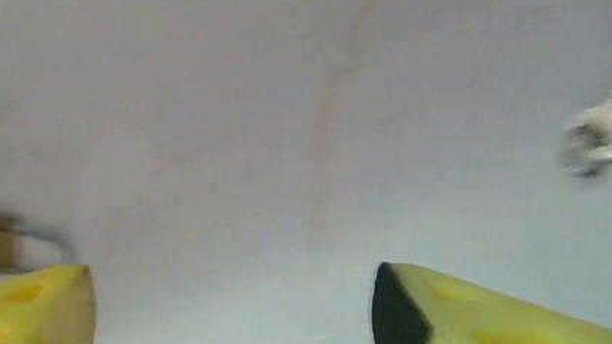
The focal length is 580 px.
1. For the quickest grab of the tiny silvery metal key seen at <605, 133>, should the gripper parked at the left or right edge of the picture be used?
Right
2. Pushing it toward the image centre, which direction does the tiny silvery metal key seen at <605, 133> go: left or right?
Left
